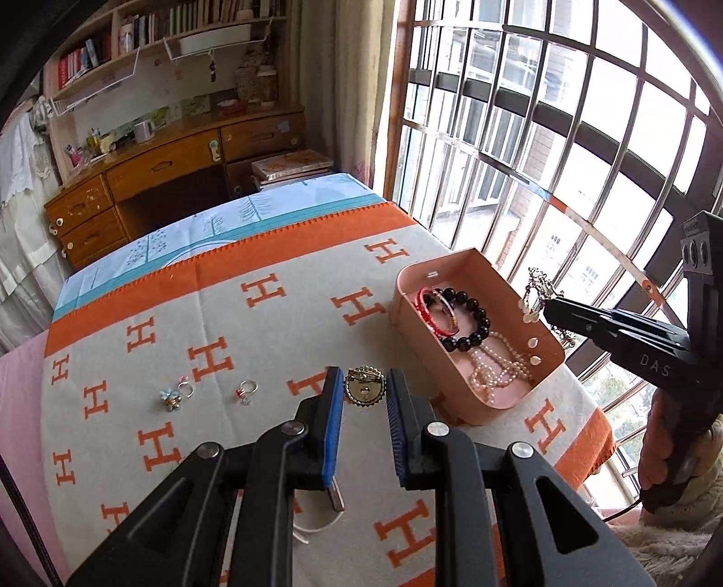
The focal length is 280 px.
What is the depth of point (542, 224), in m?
0.55
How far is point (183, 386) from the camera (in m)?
0.23
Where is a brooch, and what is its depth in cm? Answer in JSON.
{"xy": [364, 393], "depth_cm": 12.8}
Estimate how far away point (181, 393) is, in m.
0.23
